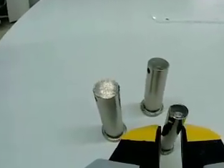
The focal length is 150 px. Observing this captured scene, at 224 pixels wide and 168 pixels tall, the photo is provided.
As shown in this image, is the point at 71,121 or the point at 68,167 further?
the point at 71,121

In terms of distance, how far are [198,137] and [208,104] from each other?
4.31 inches

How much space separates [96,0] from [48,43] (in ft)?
1.14

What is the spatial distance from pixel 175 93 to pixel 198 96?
0.03 m

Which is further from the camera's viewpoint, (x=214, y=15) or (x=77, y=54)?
(x=214, y=15)

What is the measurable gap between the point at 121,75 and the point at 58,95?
0.309ft

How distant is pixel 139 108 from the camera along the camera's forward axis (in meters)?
0.17

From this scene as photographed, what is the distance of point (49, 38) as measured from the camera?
0.31 m

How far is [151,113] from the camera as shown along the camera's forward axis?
0.16m

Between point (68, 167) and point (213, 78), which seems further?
point (213, 78)

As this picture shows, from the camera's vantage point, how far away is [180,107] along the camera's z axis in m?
0.10

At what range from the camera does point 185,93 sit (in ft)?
0.60

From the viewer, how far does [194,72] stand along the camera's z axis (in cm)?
21.1

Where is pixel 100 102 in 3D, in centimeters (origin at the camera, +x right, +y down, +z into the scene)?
(-0.9, 1.4, 11.1)

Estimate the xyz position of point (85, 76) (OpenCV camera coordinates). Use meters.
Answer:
(-0.039, -0.010, 0.220)

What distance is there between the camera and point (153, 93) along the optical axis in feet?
0.48

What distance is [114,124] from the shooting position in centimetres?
13.2

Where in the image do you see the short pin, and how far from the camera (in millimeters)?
(176, 116), 93 millimeters
